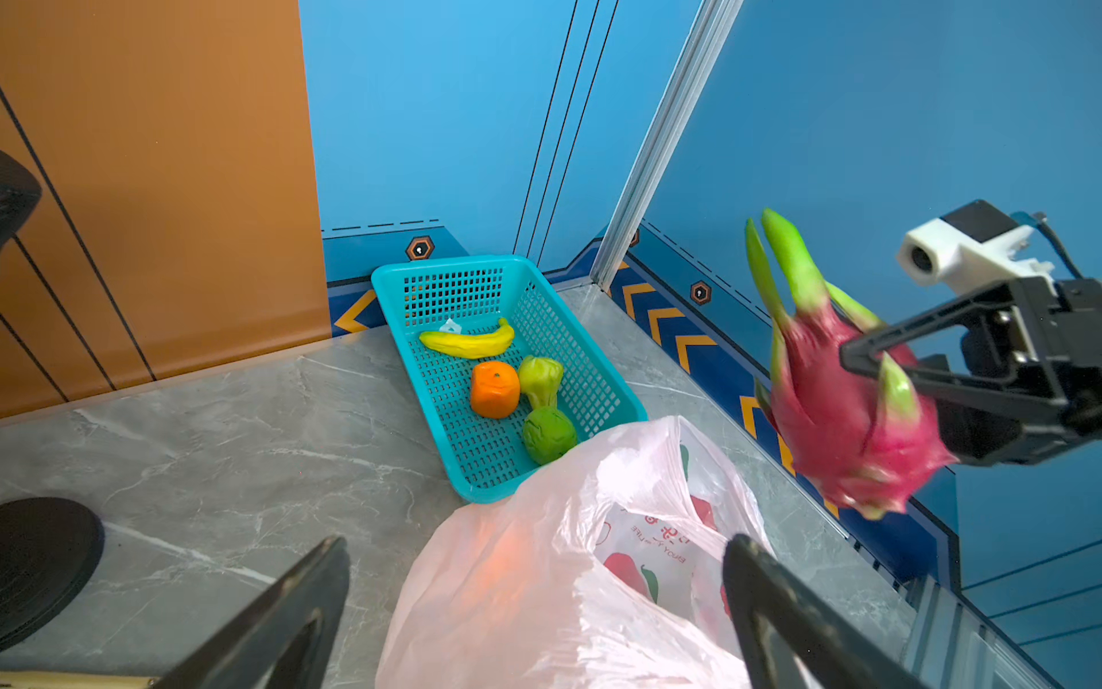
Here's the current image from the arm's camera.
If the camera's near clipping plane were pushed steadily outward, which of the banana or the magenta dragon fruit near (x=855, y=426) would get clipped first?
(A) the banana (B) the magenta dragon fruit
B
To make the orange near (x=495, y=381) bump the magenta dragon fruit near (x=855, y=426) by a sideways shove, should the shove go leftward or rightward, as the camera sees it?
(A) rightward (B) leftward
A
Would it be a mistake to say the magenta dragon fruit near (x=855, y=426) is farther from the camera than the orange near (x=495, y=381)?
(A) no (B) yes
B
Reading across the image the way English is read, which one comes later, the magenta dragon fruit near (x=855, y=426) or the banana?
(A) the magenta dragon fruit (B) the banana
A
